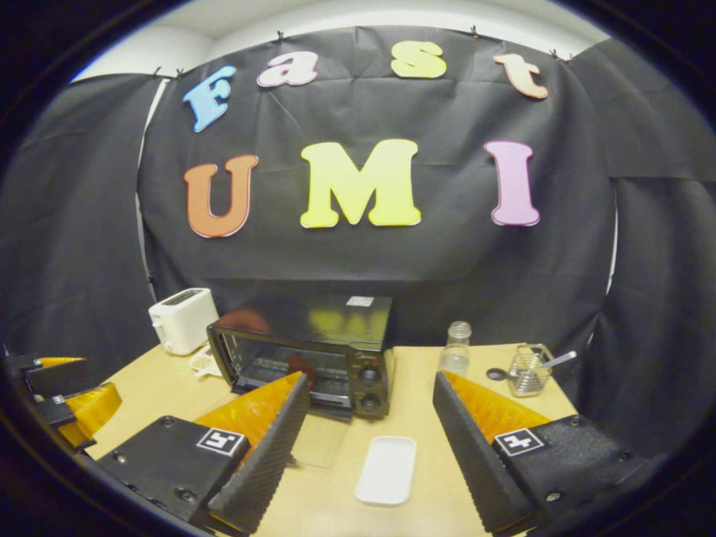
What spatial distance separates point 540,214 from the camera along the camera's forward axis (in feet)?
2.072

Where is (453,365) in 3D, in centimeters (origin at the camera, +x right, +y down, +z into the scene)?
(18.0, 20.7, 43.3)

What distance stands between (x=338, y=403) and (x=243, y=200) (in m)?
0.738

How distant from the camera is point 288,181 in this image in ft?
2.453

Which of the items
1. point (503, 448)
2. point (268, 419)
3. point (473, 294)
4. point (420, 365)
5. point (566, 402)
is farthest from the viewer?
point (473, 294)

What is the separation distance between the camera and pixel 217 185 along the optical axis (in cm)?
78.1

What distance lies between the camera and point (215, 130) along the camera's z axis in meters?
0.731

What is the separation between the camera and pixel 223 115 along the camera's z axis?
71.2 cm

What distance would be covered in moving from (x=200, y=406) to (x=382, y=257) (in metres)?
0.669

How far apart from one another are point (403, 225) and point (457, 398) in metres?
0.674

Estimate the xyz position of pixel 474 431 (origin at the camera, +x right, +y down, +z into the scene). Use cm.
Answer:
(4.6, 7.3, 7.5)

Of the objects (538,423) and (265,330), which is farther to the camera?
(265,330)

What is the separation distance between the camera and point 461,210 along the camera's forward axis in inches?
27.09

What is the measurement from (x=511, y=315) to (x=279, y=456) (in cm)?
82.5

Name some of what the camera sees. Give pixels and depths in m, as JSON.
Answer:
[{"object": "white tray", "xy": [387, 468], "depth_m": 0.275}, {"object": "oven", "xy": [310, 349], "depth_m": 0.394}]

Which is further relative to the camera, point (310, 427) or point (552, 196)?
point (552, 196)

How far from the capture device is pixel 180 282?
2.910 ft

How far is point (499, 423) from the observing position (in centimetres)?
7.6
